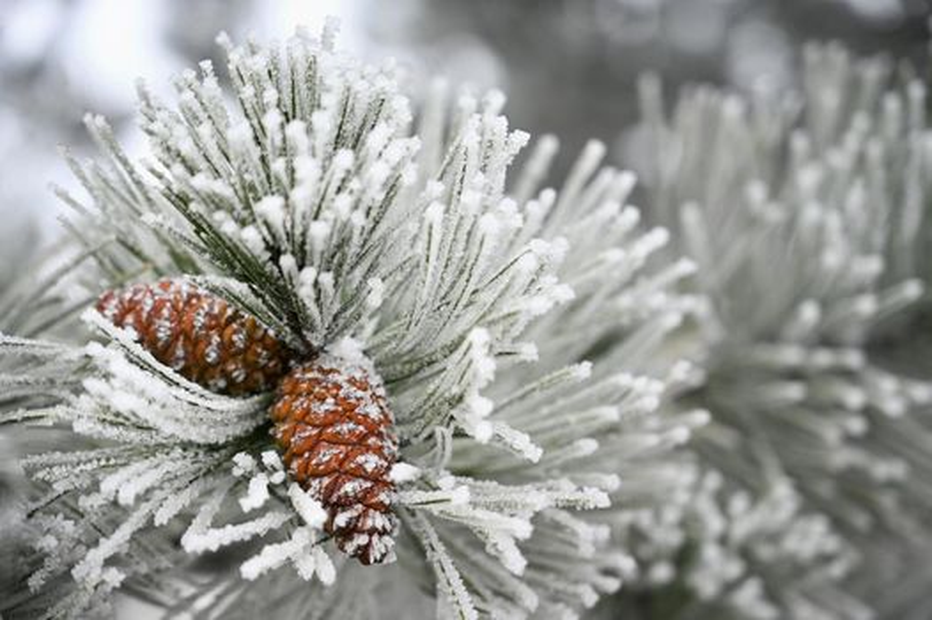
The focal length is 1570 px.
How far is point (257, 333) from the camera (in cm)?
40.8
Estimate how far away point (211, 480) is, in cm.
39.5
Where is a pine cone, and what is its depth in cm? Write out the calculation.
Pixel: (341, 450)
Edges: (316, 360), (374, 562)
Size in pixels = √((374 - 316)² + (562 - 360)²) = 210 px
Physical size ≈ 5.2 cm
Depth = focal length × physical size / size in pixels = 1570 × 5.2 / 210 = 38.9 cm
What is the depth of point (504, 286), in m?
0.389
